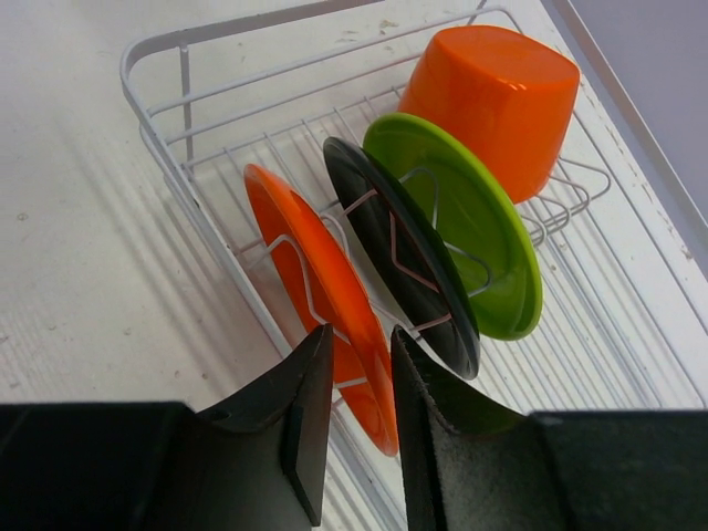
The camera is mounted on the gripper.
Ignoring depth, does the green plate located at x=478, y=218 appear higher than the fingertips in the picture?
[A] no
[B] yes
[B]
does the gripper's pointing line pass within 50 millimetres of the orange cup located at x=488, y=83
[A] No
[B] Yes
[A]
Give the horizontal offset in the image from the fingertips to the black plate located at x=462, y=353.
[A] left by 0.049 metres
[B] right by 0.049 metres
[B]
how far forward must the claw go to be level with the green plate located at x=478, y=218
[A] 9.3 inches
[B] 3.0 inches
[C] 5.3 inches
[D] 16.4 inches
[B]
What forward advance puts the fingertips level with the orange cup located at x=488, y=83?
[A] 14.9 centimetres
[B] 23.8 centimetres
[A]
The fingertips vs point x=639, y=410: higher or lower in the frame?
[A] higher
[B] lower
[A]
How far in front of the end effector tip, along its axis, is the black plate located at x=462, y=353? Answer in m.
0.020 metres.
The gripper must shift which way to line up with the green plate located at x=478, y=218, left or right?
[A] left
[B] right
[B]
